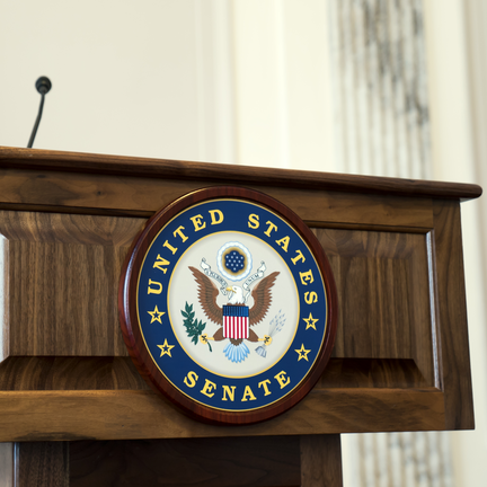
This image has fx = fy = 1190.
How far into the scene is the red wooden seal rim at <138, 337>, counting from the camera? Use a full sentence. From the lens, the red wooden seal rim at <138, 337> is about 1.46 meters away.
is the spot at pixel <51, 409> nearer to camera compared to the spot at pixel <374, 215>
(yes/no) Yes
Is the united states senate seal at <228, 304> nearer than 0.67 meters to the camera or not? (yes/no) No
Give me the range from the camera to the spot at pixel <8, 237>. Use a full sentence. Relative to the camera, the spot at pixel <8, 237> sits at a depth of 1.45 meters.
I want to know how far the spot at pixel <365, 203> is from the camera. Use a full sentence. Along the camera's viewing axis, the spot at pixel <365, 203> is 1.66 meters out.
